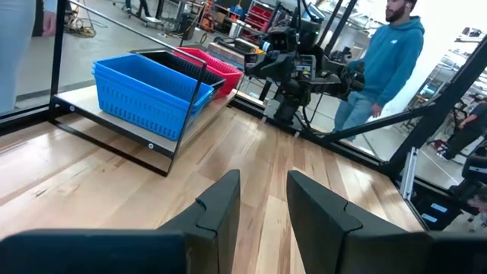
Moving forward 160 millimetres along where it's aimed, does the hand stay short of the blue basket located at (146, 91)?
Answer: yes
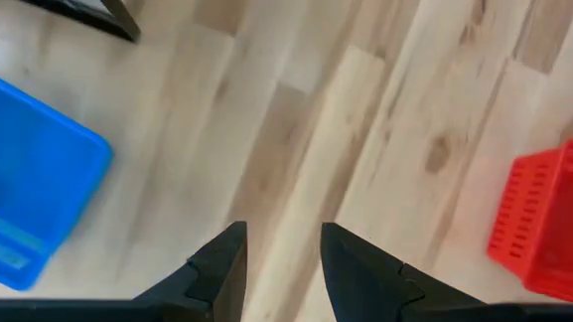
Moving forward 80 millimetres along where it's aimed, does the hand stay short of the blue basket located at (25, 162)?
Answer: yes
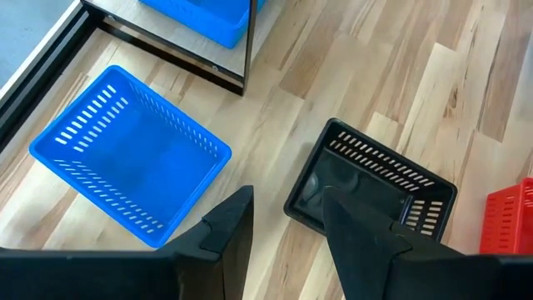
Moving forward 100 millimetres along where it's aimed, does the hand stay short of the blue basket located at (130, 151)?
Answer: yes
